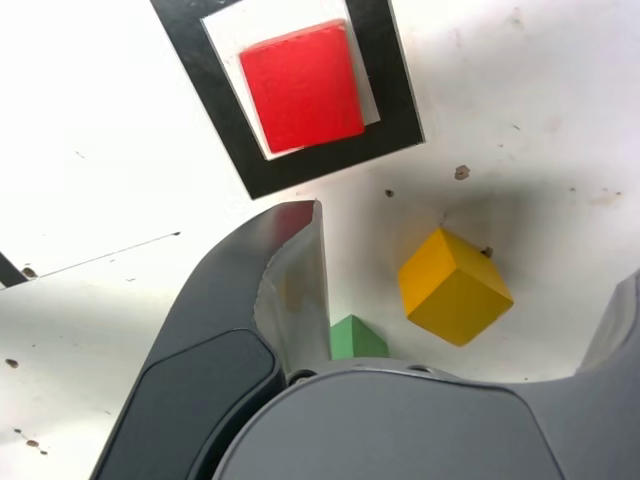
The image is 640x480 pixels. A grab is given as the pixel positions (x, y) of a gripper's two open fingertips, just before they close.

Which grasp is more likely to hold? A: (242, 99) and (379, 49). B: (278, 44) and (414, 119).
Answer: A

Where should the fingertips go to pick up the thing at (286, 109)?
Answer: [[243, 98], [379, 61]]

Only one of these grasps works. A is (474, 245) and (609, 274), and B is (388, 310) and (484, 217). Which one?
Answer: B

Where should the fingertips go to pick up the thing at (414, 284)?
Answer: [[377, 262], [512, 287]]

